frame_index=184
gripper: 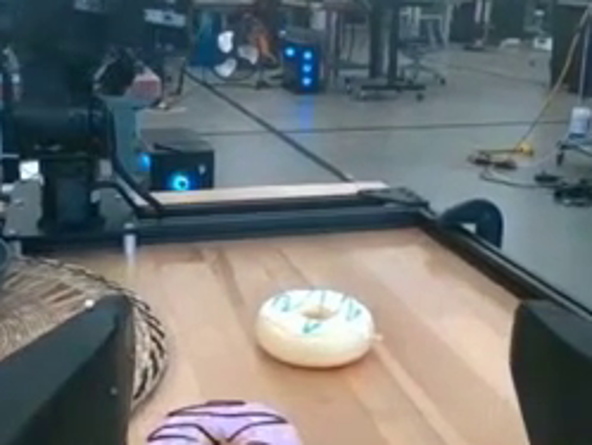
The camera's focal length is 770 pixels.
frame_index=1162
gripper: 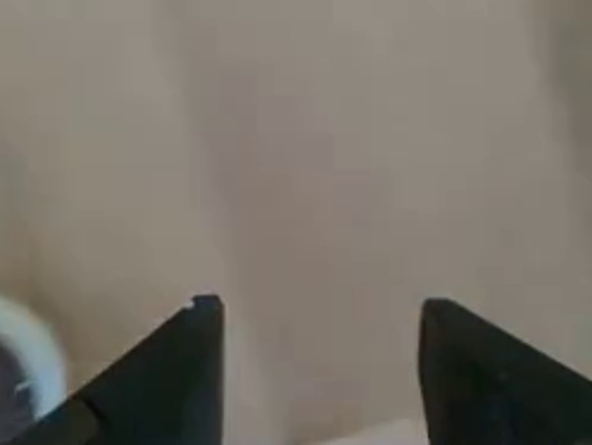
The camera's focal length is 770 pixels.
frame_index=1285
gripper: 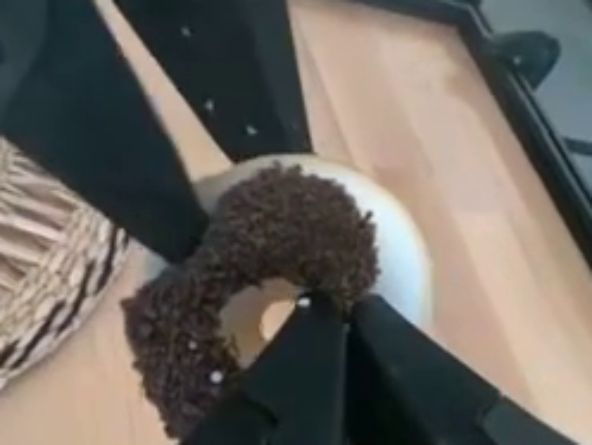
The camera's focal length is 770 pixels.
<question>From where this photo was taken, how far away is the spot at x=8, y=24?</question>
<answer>105 mm</answer>
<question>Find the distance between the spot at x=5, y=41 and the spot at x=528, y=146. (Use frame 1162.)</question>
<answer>140 mm</answer>
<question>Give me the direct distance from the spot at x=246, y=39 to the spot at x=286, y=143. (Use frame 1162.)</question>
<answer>29 mm</answer>
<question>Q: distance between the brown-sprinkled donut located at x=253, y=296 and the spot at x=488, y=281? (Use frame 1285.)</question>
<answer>379 mm</answer>
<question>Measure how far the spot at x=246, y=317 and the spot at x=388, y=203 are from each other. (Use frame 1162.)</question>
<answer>49 mm</answer>
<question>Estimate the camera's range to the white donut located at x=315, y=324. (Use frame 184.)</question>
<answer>540 mm</answer>
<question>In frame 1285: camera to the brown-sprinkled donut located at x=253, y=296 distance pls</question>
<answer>113 mm</answer>
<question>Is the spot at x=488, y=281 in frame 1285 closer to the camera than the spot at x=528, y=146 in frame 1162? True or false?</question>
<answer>False</answer>
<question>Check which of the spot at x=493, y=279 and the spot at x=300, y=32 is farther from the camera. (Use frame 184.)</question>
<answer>The spot at x=300, y=32</answer>
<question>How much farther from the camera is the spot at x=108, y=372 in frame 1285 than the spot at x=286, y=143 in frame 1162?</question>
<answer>119 mm</answer>
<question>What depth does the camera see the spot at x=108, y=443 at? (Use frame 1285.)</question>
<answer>303 mm</answer>
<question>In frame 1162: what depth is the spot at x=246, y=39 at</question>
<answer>200 mm</answer>
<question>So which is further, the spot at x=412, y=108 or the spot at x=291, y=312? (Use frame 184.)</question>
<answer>The spot at x=412, y=108</answer>
